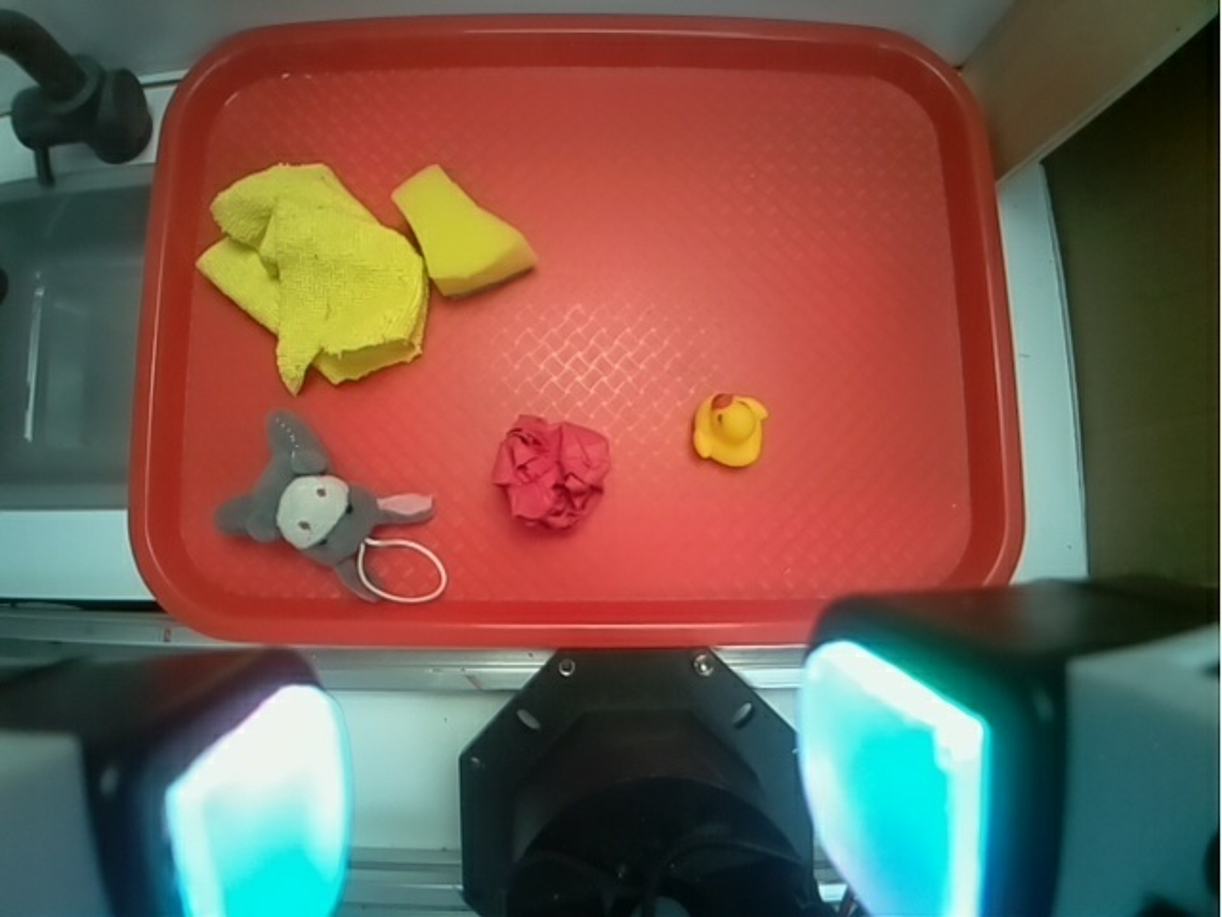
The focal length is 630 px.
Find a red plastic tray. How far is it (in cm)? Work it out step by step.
Location: (839, 230)
Opposite edges: (142, 333), (1009, 333)
Size in the image = 1009 - 142 = 867 px
Real size ≈ 40.7 cm
Distance = focal length · real size / size in the image = 630 · 40.7 / 867 = 29.6 cm
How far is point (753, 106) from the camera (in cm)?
30.8
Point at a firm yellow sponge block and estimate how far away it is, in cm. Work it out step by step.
Location: (464, 234)
Opposite edges: (434, 164), (491, 285)
Size in the image = √((491 - 434)² + (285 - 164)²) = 134 px
Real size ≈ 5.7 cm
Distance = focal length · real size / size in the image = 630 · 5.7 / 134 = 26.8 cm
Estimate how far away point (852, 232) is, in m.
0.303
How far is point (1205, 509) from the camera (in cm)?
24.3
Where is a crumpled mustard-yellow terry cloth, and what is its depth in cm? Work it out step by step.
Location: (317, 279)
Opposite edges: (247, 177), (386, 366)
Size in the image = √((386 - 247)² + (366 - 177)²) = 235 px
Real size ≈ 10.0 cm
Distance = focal length · real size / size in the image = 630 · 10.0 / 235 = 26.8 cm
